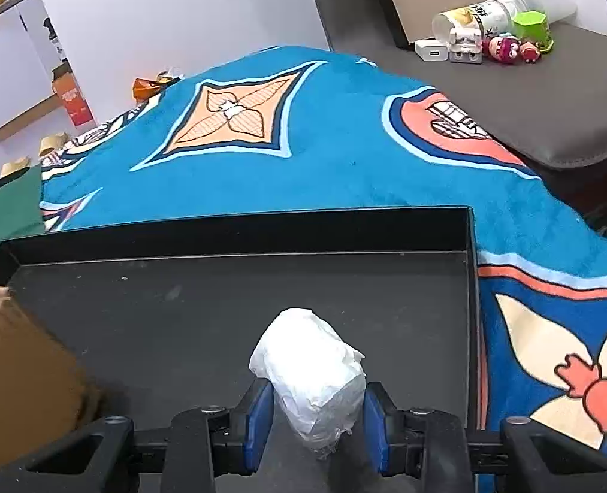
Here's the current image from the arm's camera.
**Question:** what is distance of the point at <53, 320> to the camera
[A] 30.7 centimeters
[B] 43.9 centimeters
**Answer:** A

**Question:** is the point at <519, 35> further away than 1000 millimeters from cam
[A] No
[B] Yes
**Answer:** A

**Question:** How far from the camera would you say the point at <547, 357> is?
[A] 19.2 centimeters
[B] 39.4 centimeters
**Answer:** A

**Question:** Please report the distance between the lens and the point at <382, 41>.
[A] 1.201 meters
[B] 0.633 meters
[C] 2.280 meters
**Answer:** B

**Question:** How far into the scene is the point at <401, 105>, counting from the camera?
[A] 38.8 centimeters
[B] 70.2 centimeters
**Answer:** A

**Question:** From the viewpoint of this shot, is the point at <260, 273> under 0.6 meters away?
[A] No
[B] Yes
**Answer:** B

